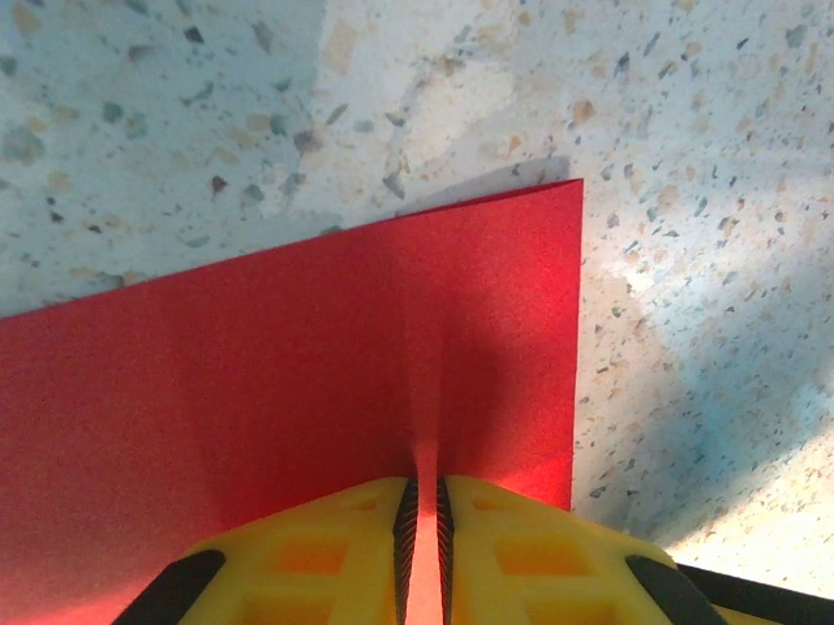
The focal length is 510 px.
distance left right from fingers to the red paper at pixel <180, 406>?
left 1.3in
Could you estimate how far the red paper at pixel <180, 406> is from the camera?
2.7in
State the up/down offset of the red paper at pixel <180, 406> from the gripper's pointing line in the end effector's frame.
up 1.2in
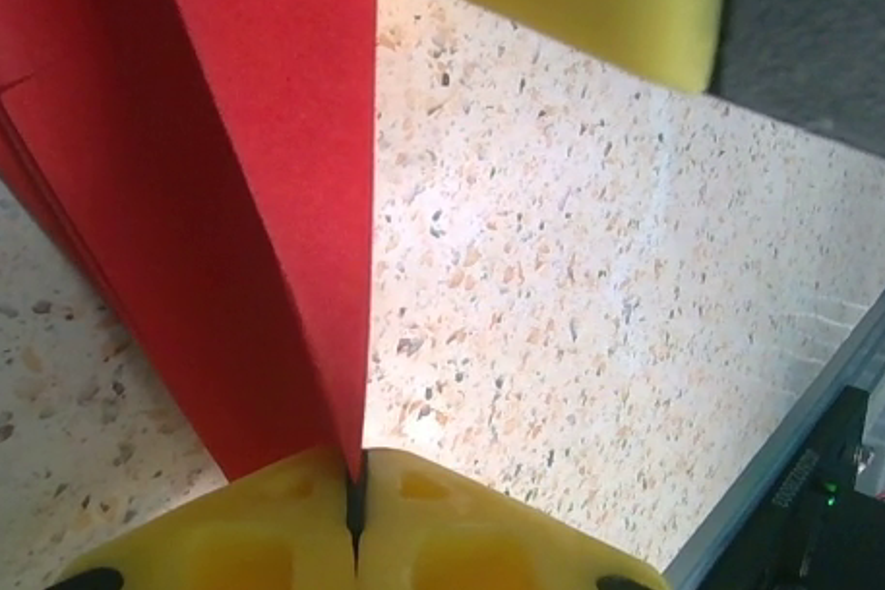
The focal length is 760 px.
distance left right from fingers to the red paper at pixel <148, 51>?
left 0.9in
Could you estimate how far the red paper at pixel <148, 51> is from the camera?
3.1in
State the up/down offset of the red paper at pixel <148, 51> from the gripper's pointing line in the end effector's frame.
up 2.1in
